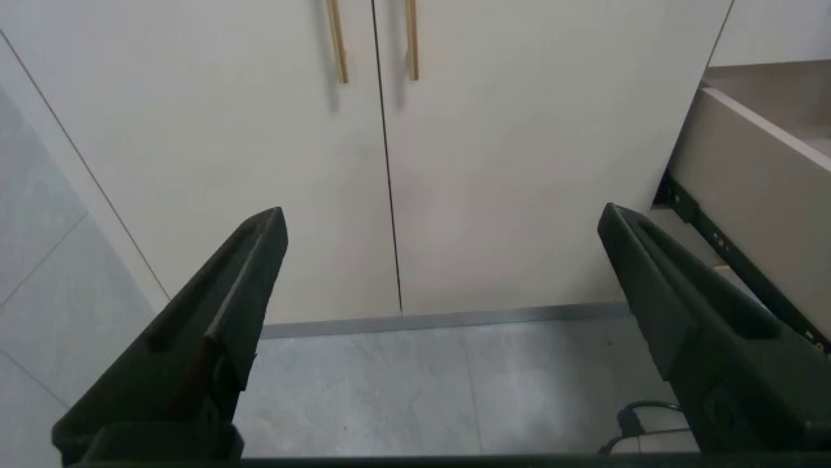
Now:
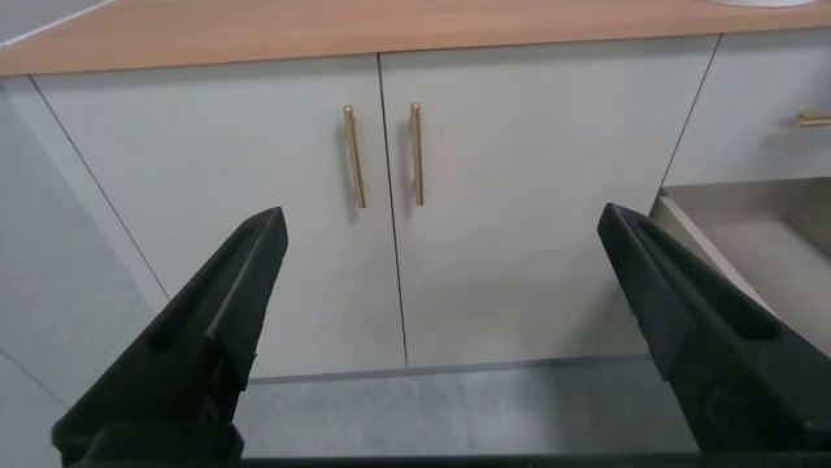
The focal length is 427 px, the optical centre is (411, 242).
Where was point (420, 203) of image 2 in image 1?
[413, 80]
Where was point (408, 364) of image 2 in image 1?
[403, 311]
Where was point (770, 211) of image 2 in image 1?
[822, 128]
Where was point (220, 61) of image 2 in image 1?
out of view
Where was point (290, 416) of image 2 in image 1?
[269, 372]
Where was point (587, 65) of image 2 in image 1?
out of view
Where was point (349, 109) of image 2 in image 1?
out of view
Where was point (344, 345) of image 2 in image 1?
[329, 282]
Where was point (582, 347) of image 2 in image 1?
[602, 291]
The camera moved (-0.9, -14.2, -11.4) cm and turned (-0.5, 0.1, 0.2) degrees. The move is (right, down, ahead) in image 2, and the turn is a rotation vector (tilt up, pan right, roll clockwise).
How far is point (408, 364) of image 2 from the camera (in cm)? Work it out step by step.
Match in image 1: (403, 311)
Lens distortion: small
Without the rotation = (403, 311) rotated by (0.5, -0.1, -0.2) degrees = (403, 307)
Disparity in y = 307 − 364 = -57 px
Pixels from centre = 307 − 242 = 65 px
Depth = (focal length × move down − pixels from centre × move ahead) ÷ disparity = (427 × (-14.2) − 65 × (-11.4)) ÷ (-57) = (-6063.4 − (-741)) ÷ (-57) = -5322.4 ÷ (-57) = 93.4 cm
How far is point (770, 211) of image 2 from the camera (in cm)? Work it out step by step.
Match in image 1: (822, 128)
Lens distortion: too large to triangulate
Estimated depth ≈ 82.9 cm
